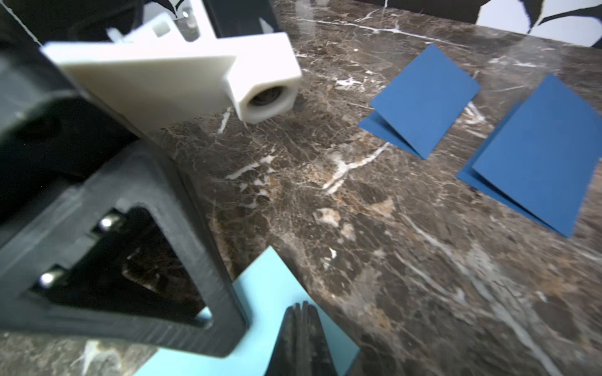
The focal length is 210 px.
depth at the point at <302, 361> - 63 millimetres
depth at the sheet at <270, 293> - 108 millimetres
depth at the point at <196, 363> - 92 millimetres
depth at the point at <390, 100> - 167 millimetres
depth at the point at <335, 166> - 159 millimetres
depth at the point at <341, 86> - 227 millimetres
